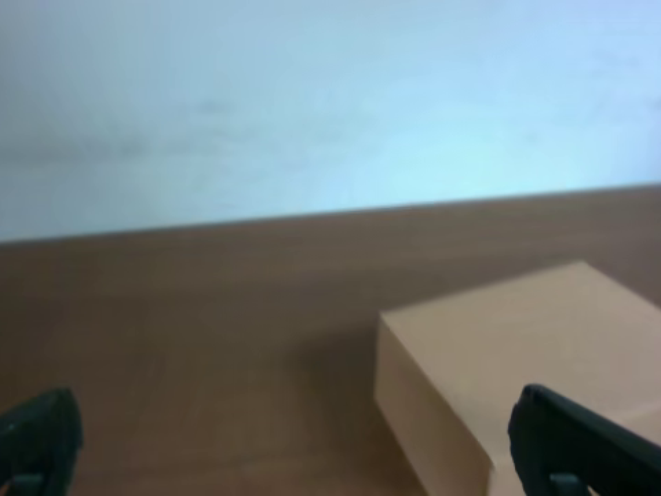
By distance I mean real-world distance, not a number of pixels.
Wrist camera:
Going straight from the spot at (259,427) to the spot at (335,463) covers 7.2 cm.
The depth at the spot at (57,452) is 8.3 cm.
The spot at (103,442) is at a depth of 36.5 cm.
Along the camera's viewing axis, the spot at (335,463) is 35.4 cm out.
